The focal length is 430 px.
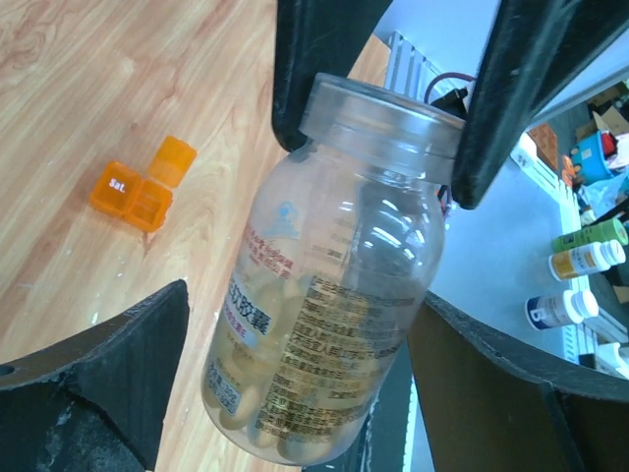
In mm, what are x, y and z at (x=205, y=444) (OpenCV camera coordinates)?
(-86, 164, 328)

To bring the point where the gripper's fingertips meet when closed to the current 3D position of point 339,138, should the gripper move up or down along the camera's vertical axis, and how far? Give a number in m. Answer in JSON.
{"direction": "up", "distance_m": 0.039}

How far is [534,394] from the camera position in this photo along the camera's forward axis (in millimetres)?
69

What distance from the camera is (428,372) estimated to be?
11.9cm

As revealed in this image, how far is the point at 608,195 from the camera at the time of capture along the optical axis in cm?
346.8

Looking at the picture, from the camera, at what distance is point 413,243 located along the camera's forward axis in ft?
0.294

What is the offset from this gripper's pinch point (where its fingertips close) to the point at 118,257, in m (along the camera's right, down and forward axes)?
(-0.151, -0.002, 0.187)

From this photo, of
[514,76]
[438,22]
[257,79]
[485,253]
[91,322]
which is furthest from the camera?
[438,22]

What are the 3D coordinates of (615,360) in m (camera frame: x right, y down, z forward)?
(0.507, 0.210, 0.725)

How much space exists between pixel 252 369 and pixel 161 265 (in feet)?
0.917

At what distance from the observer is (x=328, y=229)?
0.290ft

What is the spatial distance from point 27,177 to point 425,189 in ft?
1.092

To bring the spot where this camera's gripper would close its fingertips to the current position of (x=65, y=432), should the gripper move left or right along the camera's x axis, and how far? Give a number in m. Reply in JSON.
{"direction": "left", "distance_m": 0.033}

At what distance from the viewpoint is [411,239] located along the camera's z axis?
89 millimetres

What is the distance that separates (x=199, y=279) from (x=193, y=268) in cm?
1.1

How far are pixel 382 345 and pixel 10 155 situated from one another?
0.337 metres

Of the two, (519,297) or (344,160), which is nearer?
(344,160)

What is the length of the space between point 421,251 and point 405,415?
0.421 m

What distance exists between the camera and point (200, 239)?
1.266 feet

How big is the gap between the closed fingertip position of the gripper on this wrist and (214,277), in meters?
0.248

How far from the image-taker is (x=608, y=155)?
12.057 ft

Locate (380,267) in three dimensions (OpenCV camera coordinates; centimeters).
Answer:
(1.4, 0.7, 8.9)

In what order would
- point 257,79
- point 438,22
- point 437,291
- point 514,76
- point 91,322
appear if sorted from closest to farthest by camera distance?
point 514,76, point 91,322, point 257,79, point 437,291, point 438,22

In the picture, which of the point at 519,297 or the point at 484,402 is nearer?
the point at 484,402

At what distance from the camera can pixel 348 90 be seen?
0.291 feet

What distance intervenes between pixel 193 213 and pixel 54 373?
33.1cm

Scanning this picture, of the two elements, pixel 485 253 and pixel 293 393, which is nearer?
pixel 293 393
